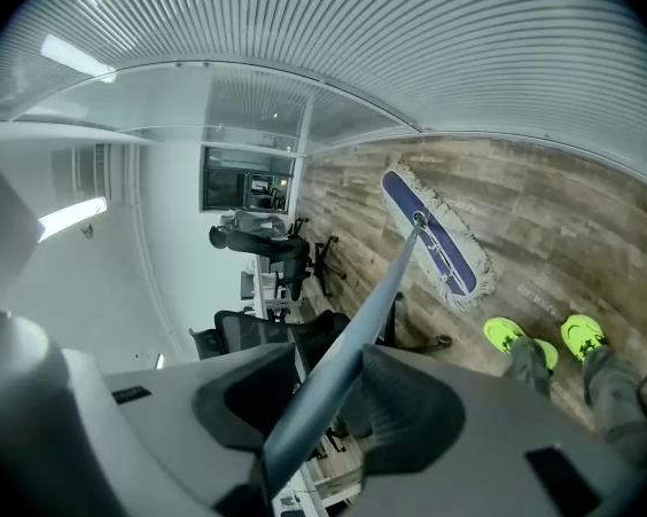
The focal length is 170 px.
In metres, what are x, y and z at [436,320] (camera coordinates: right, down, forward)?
(0.646, 0.354, 0.853)

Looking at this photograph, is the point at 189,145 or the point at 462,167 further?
the point at 189,145

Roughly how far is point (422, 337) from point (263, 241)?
1.580 metres

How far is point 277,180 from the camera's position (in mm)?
3756

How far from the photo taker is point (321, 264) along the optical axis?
2042 millimetres

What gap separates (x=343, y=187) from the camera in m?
1.832

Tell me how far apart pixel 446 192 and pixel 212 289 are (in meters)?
4.432

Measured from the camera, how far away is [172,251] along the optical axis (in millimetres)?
2952

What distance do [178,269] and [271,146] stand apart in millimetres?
3164

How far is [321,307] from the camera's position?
234.6cm

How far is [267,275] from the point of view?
8.805ft

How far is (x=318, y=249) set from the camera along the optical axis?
2200 millimetres

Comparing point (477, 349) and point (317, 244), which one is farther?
point (317, 244)

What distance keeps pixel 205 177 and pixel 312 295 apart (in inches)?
125.74

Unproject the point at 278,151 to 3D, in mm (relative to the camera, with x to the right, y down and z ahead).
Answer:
(-999, -2341, 3412)

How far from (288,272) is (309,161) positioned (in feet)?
7.543

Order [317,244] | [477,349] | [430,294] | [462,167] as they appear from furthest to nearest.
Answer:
[317,244], [430,294], [462,167], [477,349]

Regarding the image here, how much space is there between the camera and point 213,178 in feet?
10.262

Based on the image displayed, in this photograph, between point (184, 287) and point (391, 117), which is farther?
point (184, 287)

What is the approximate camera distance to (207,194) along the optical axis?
315.5 centimetres

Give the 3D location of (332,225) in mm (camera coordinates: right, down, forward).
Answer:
(104, -404, 2077)

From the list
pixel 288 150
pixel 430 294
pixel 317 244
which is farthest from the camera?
pixel 288 150

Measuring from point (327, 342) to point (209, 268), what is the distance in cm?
376.3
